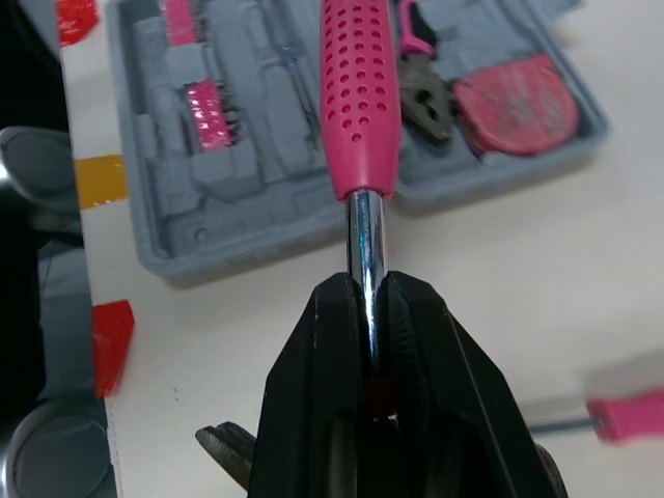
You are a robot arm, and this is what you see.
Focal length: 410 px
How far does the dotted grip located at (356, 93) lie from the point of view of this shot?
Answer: 10.5cm
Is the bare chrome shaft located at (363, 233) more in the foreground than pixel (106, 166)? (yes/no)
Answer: Yes
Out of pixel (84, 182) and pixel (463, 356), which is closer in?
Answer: Pixel (463, 356)
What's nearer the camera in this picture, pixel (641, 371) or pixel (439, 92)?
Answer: Pixel (641, 371)
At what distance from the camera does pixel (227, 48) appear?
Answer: 25.2cm
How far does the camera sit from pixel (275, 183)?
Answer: 21.4cm
